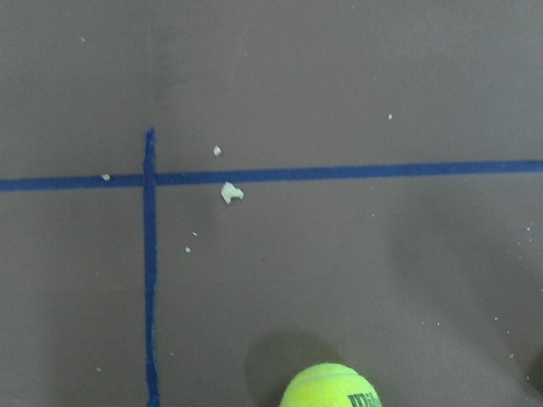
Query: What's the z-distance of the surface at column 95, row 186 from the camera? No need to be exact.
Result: 12 in
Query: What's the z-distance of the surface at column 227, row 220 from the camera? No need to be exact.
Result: 12 in
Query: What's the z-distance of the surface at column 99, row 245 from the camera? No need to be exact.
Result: 12 in
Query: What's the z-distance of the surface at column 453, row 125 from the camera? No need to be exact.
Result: 12 in
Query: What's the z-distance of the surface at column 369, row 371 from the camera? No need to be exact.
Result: 12 in
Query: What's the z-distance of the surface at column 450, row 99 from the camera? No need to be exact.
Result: 12 in
